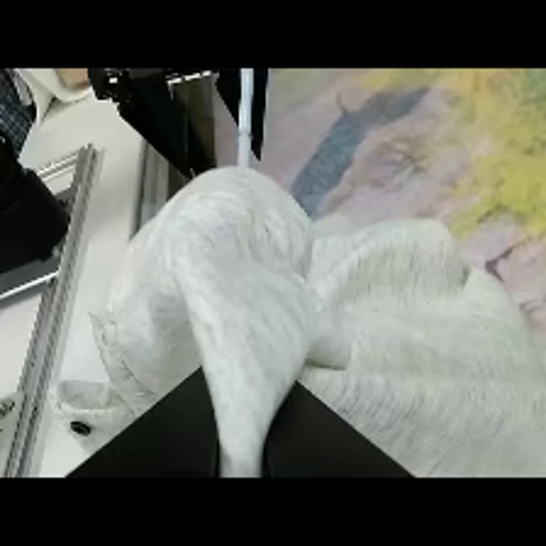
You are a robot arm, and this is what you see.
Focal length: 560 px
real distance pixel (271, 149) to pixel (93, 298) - 0.288 m
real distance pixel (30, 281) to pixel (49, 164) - 0.342 m
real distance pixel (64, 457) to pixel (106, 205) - 0.401 m
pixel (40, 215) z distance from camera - 0.709 m
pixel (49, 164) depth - 0.967 m
